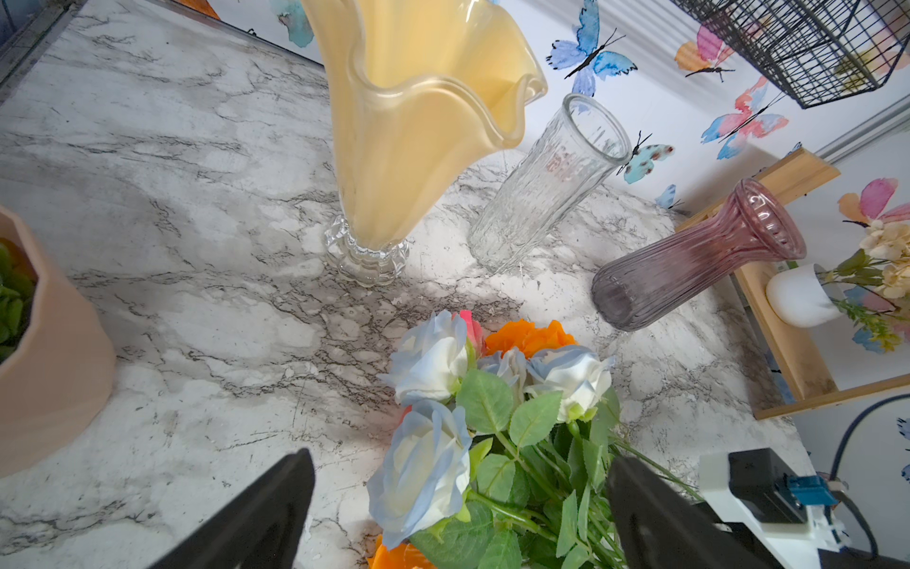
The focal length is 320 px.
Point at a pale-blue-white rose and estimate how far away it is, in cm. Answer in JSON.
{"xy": [418, 482], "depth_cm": 17.7}
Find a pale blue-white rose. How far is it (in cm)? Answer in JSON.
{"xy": [567, 370], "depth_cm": 22.6}
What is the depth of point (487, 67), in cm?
21.9
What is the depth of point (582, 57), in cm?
46.5
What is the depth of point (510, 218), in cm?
34.9
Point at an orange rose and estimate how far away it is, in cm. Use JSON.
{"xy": [516, 334], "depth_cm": 31.5}
